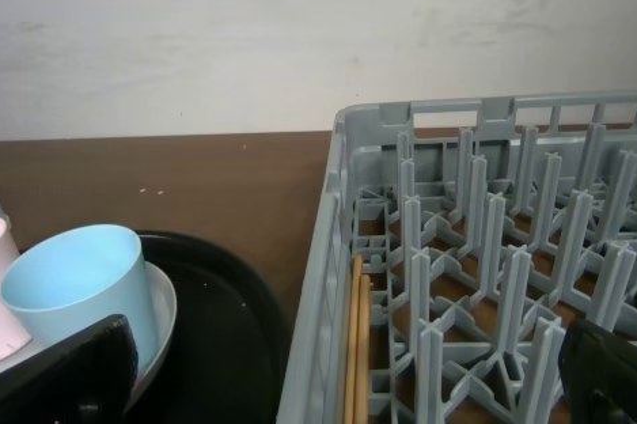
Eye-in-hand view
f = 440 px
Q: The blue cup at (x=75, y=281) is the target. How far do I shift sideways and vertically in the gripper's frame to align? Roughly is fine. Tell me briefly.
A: The gripper should go 17cm to the left and 11cm down.
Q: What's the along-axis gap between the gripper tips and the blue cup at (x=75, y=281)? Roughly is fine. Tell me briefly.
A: About 16cm along the axis.
